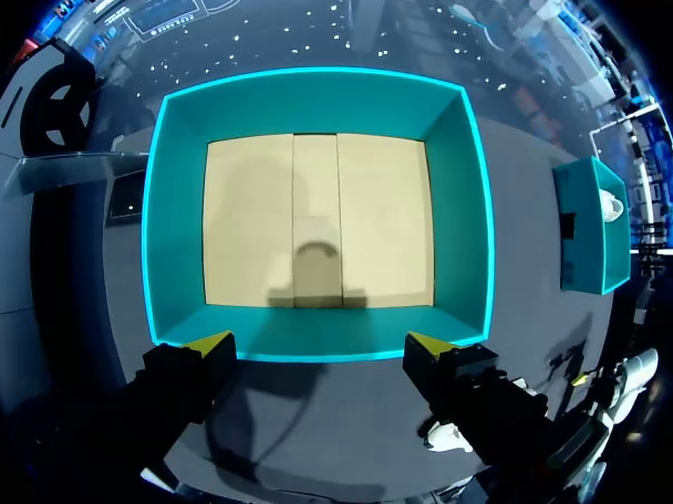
Q: How far away does the spot at 322,105 sit from the point where this was shot?
A: Approx. 0.257 metres.
Q: Say the depth of the spot at 327,109.
A: Approx. 0.267 metres.
Q: Less than 0.84 metres from the camera: is that where the spot at 430,428 is? Reply YES or NO.
A: YES.
Q: Where along the depth axis is the spot at 215,140, counting from the camera?
A: Approx. 0.315 metres.
Q: Which is the far one, the spot at 322,114 or the spot at 361,342?
A: The spot at 322,114.
Q: Checking: how far is the spot at 193,191 from my camera right now?
A: Approx. 0.287 metres.
